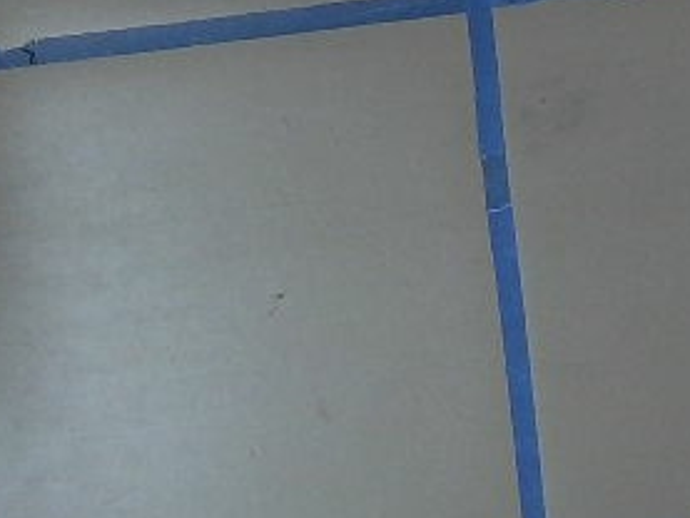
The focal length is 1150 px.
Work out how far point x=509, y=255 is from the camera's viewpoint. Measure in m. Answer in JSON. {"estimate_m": 0.461}
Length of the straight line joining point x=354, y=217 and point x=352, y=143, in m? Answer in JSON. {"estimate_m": 0.030}
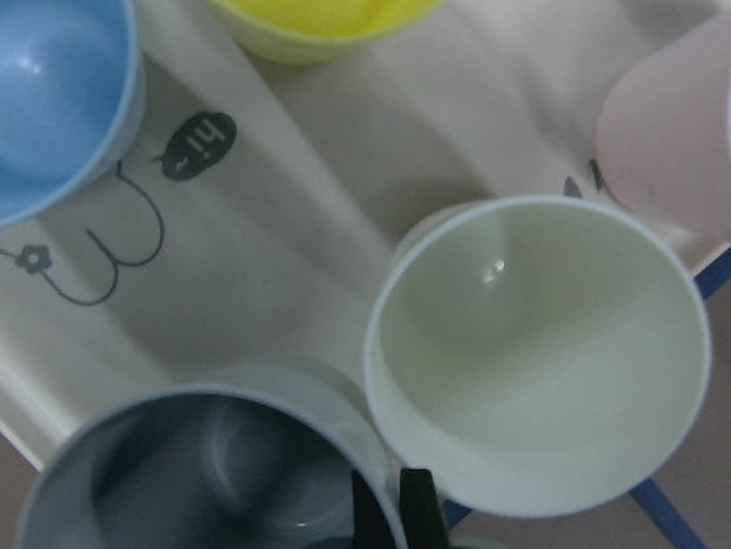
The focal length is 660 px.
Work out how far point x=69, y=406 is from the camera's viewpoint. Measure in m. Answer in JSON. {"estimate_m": 0.212}
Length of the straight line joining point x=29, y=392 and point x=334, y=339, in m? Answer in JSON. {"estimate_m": 0.100}
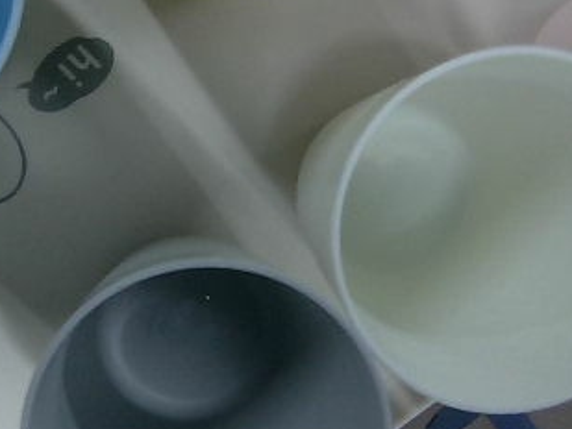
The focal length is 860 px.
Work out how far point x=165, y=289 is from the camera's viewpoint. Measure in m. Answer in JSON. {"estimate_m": 0.263}
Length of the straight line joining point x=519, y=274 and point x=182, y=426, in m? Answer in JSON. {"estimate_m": 0.107}
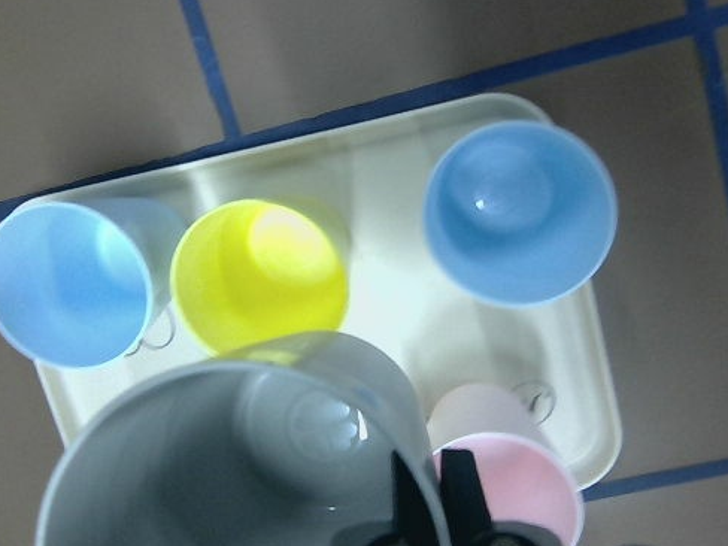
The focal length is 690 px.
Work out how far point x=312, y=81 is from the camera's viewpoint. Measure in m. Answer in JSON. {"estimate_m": 0.342}
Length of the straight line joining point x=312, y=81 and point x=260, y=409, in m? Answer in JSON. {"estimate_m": 0.189}
